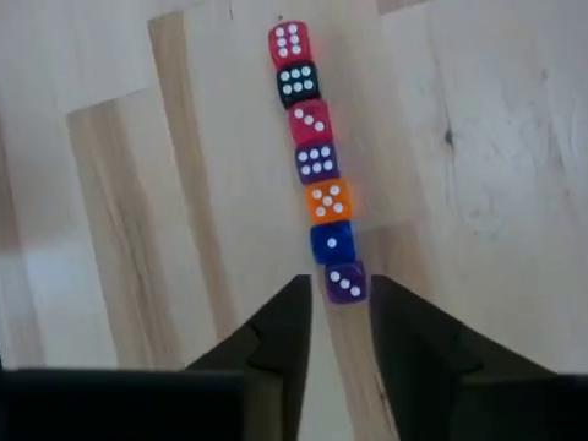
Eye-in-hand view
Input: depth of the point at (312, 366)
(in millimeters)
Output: about 146 mm
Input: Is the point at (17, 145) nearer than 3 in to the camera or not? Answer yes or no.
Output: no
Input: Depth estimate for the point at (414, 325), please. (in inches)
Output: about 2.9 in
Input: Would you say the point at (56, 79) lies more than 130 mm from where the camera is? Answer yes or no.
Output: yes
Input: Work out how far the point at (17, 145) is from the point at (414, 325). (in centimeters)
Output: about 17.8 cm
